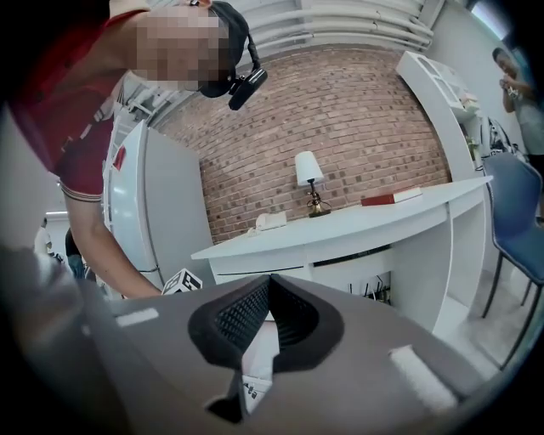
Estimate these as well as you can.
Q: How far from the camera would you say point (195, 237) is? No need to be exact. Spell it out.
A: Thirty-one inches
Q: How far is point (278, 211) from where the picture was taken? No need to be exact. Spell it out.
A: Thirty-six inches
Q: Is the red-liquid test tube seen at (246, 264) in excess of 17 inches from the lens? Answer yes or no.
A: No red-liquid test tube in view
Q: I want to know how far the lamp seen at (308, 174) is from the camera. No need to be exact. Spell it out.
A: Twenty-six inches
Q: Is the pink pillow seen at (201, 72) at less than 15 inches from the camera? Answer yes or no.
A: Not in the image
